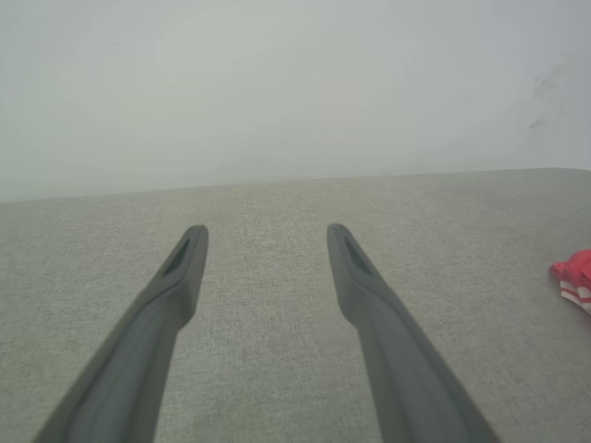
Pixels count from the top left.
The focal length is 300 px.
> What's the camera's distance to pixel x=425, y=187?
41 centimetres
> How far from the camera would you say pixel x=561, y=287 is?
25 centimetres
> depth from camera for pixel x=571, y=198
40 centimetres
